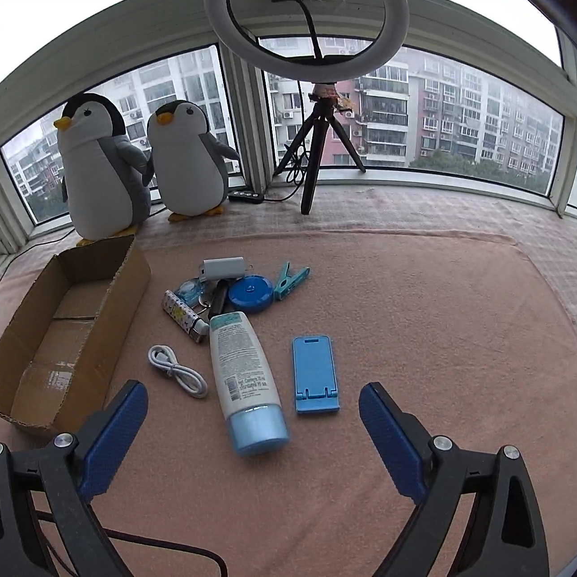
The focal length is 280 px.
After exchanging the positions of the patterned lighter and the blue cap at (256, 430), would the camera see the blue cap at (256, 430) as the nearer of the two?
no
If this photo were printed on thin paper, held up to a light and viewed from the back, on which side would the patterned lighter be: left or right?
right
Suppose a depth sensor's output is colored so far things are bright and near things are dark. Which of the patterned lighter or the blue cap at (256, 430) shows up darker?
the blue cap
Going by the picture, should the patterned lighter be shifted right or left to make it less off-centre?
right
